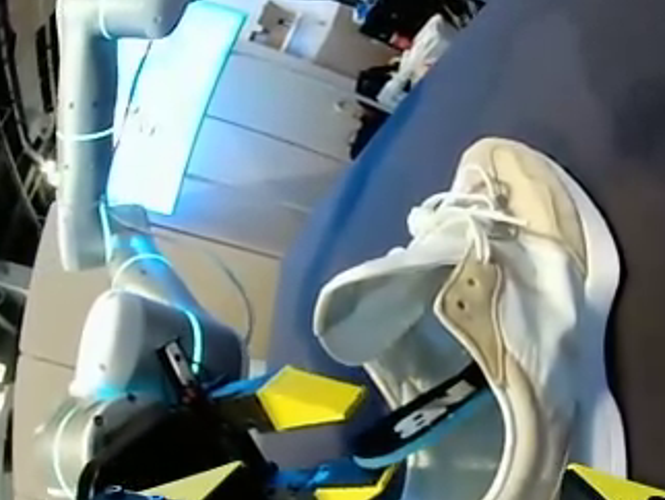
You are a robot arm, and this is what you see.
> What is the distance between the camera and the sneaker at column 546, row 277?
0.20 m
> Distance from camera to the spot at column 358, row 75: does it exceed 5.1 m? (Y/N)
N
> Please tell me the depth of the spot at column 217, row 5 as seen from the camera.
1.85 m
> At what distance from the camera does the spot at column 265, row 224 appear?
2.43 m
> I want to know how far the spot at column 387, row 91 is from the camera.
2.59 m
